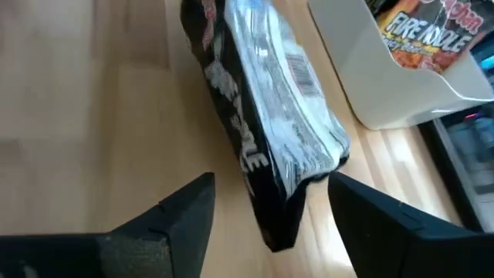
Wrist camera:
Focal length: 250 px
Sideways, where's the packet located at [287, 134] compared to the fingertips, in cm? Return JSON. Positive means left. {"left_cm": -0.5}
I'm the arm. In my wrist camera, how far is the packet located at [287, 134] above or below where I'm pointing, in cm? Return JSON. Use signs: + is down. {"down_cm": -1.8}
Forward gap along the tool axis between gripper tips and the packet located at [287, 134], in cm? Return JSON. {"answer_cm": 1.1}
